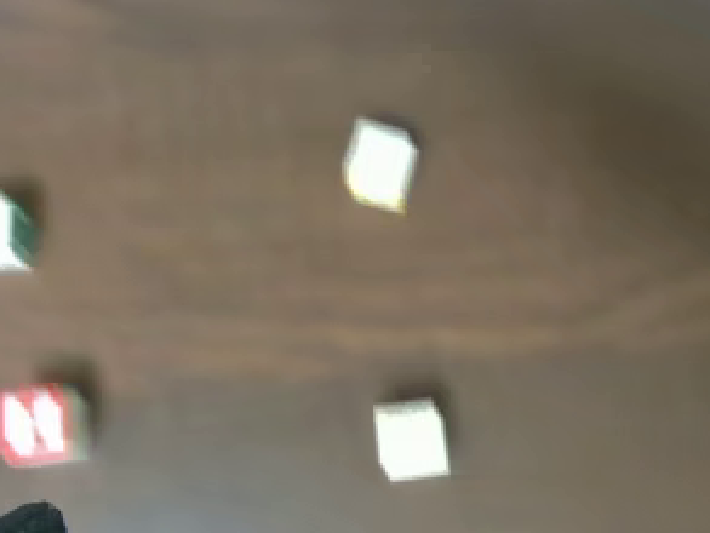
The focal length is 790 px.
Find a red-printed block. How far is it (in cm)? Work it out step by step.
Position in the image: (44, 413)
Edges: (42, 386), (42, 463)
Size in the image = 463 - 386 = 77 px
True size ≈ 3.7 cm
Depth = focal length · true size / size in the image = 790 · 3.7 / 77 = 38.0 cm
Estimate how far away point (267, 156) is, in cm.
45.3
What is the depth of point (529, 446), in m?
0.423
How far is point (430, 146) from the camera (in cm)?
46.2
